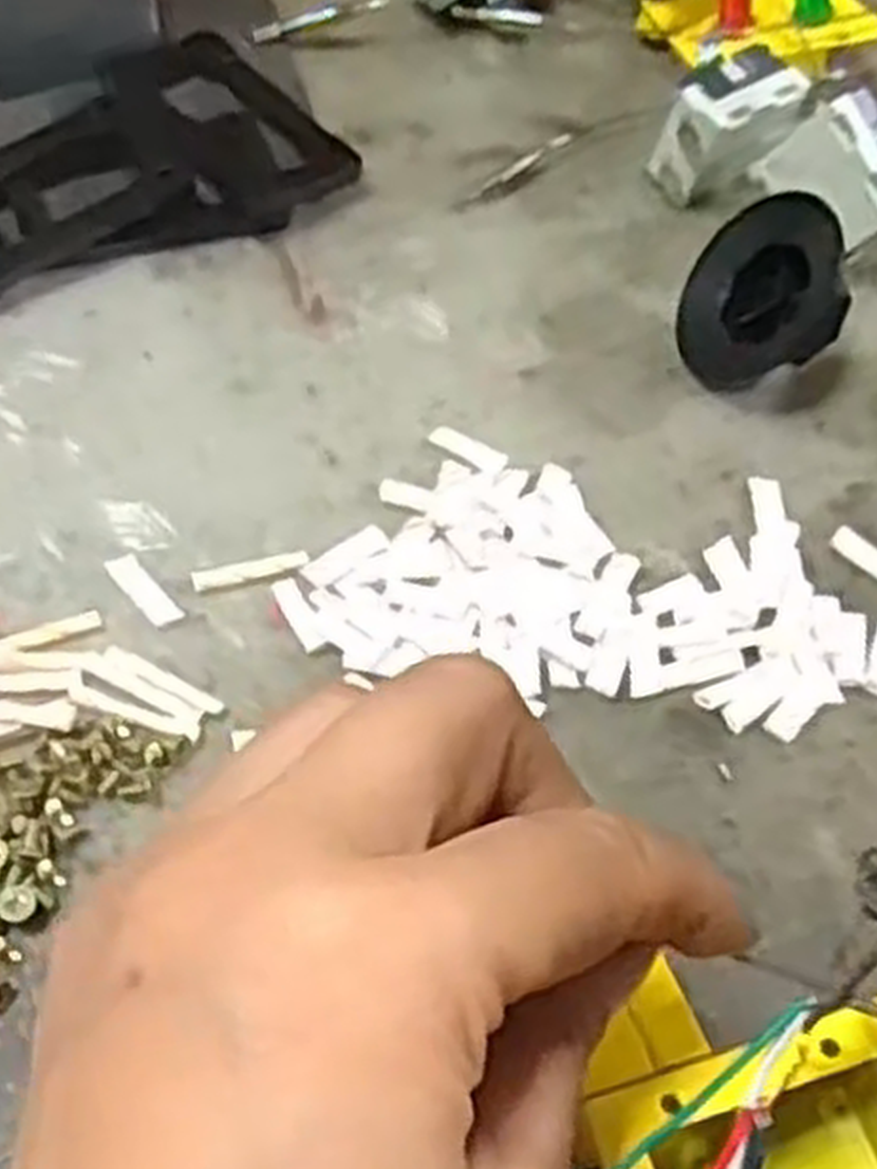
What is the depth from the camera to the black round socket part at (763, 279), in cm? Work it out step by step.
Opposite edges: (761, 198), (761, 379)
Actual span across the line of sight ~ 4.8 cm
Apparent span = 379 - 198 = 181 px
Focal length ~ 1350 px
Distance = focal length * actual span / apparent span = 1350 * 4.8 / 181 = 35.8 cm
